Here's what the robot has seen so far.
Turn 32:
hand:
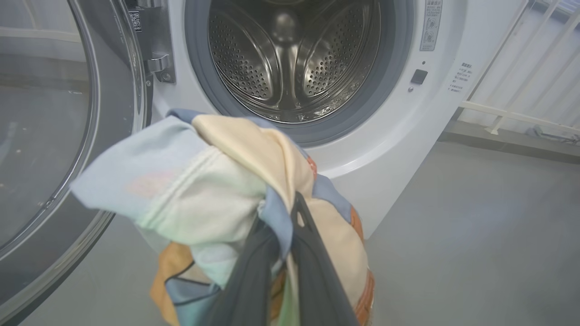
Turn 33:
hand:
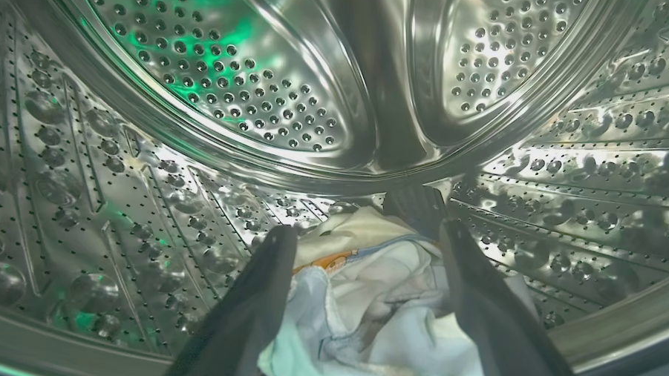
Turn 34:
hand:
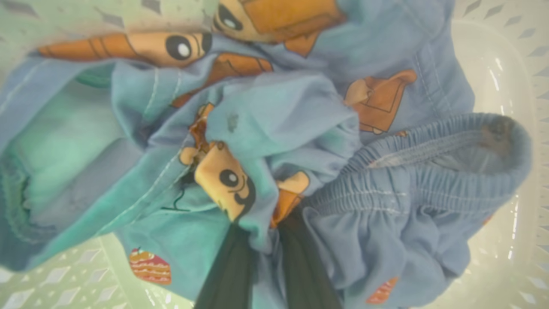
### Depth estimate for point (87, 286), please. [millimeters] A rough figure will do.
114

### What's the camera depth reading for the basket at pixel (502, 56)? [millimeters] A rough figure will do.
97

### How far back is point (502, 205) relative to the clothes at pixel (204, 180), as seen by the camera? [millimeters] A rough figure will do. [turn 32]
828

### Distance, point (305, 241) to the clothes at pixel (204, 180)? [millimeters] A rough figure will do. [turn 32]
41

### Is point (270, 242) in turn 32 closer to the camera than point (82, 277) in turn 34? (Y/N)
Y

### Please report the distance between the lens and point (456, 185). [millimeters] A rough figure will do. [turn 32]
973

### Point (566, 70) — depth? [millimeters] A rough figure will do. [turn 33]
339

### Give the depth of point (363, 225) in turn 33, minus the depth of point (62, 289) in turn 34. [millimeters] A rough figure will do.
144

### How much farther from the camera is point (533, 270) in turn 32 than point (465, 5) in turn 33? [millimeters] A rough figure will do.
338

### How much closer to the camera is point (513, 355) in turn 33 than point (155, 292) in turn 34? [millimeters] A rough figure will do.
74

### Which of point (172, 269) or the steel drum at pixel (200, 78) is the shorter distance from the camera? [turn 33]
point (172, 269)

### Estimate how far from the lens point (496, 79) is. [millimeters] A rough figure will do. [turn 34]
105

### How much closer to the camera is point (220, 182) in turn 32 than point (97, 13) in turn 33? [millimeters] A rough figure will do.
243

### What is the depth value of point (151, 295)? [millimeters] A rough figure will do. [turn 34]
138

